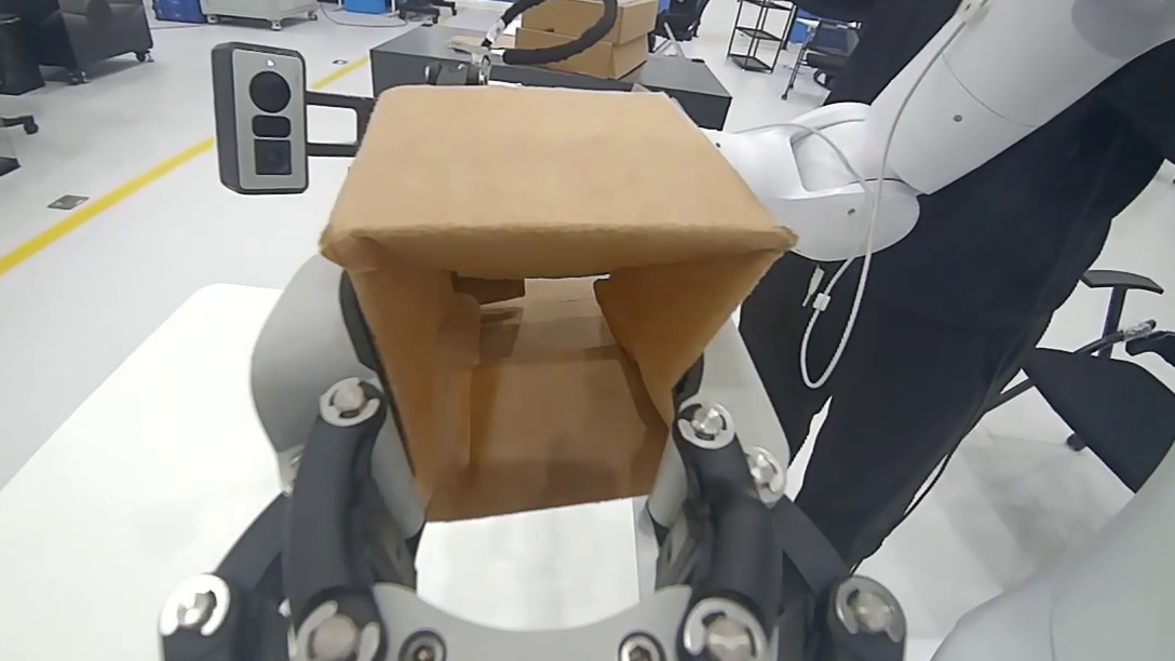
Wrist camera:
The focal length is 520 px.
the cardboard at (481, 212) overall length	9.7 cm
gripper opening for the cardboard at (481, 212)	6.8 cm
lens-to-cardboard at (481, 212) distance	8.2 cm
